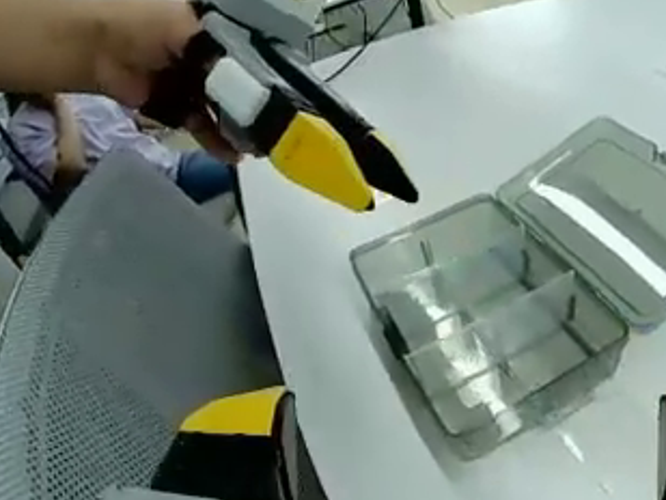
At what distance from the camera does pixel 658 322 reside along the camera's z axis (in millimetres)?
205

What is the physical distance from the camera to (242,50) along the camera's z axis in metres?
0.206

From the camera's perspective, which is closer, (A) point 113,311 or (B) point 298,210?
(A) point 113,311

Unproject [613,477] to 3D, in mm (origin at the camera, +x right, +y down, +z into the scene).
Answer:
(140, 132, 192)

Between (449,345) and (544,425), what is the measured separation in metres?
0.076

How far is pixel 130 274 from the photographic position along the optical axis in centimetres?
31.7

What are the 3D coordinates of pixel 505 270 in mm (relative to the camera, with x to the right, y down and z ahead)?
(127, 17, 320)

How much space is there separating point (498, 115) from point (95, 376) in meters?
0.493

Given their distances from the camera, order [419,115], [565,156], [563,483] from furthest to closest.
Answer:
[419,115]
[565,156]
[563,483]

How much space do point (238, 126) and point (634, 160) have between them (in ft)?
0.907

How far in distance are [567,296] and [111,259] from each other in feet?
1.031

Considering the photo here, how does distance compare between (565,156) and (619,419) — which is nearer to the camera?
(619,419)

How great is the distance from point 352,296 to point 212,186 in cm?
102.6

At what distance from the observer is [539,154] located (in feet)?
1.377

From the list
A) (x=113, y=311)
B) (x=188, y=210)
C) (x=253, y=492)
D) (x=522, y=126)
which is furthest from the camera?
(x=522, y=126)

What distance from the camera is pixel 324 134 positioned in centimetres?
18.1

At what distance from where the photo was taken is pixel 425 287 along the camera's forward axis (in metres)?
0.309

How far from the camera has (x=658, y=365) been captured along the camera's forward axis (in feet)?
0.739

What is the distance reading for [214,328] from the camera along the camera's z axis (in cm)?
34.9

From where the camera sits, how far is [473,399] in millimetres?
261

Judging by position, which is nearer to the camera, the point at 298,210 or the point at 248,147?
the point at 248,147

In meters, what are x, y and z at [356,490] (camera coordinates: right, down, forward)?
(0.005, 0.143, 0.246)

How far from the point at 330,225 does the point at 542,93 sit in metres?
0.329
